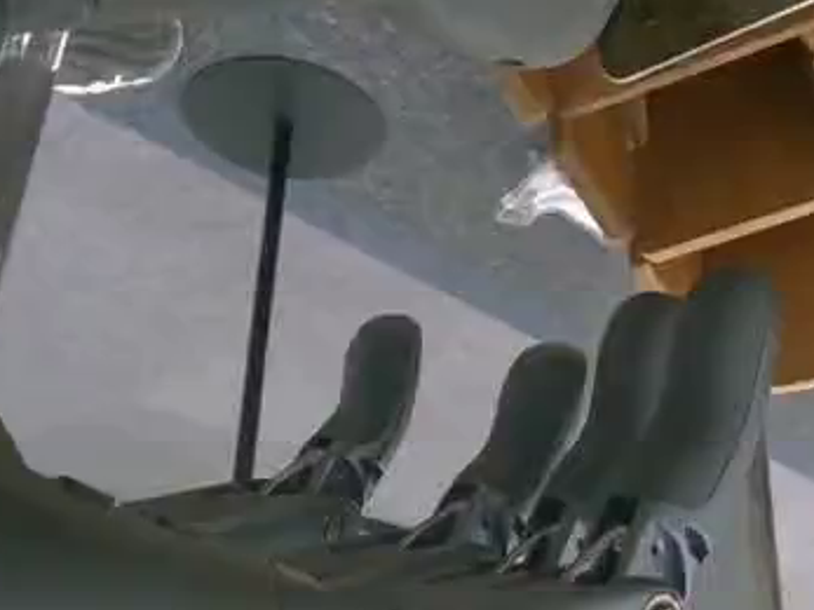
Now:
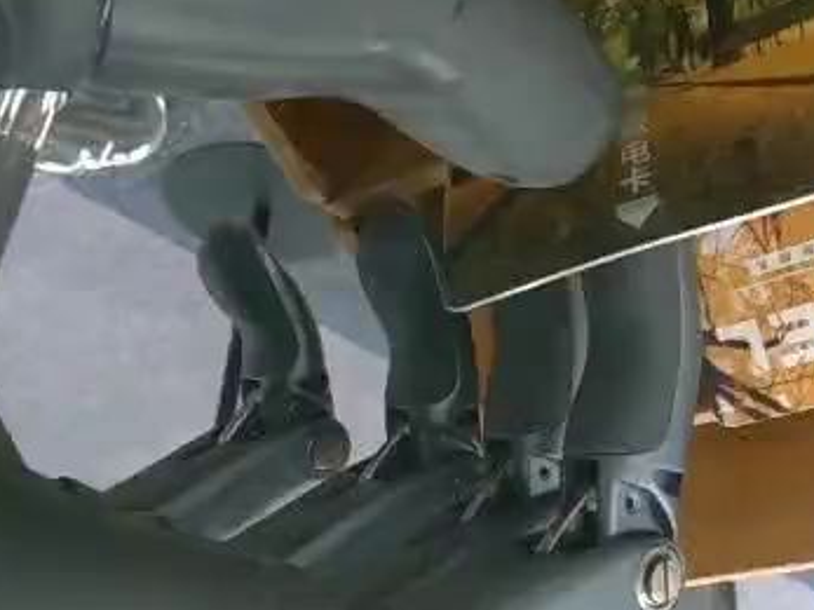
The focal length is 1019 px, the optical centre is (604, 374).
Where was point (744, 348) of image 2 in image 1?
out of view
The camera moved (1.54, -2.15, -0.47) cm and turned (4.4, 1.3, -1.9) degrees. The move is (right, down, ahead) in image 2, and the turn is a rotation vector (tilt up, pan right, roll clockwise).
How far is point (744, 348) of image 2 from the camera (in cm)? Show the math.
Match in image 1: out of view, so can't triangulate
Estimated depth ≈ 15.4 cm
